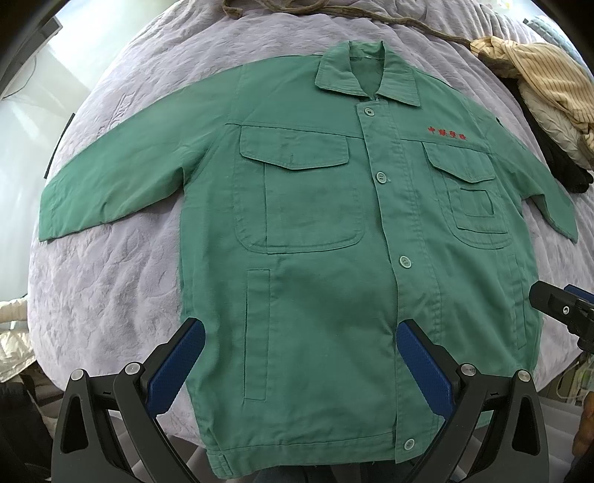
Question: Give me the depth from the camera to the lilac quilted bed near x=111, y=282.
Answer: 0.238 m.

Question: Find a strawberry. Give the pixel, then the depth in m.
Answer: No strawberry in view.

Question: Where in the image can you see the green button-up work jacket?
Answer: x=316, y=230

